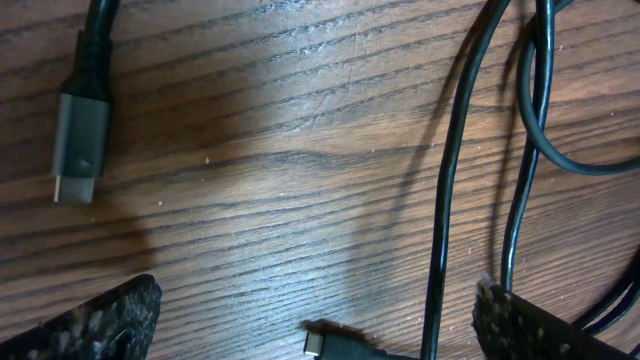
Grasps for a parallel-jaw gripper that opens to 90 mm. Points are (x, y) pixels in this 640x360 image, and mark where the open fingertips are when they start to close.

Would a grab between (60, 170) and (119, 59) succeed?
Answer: No

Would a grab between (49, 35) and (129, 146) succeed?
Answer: No

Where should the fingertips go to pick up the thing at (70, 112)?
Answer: [[6, 99], [159, 130]]

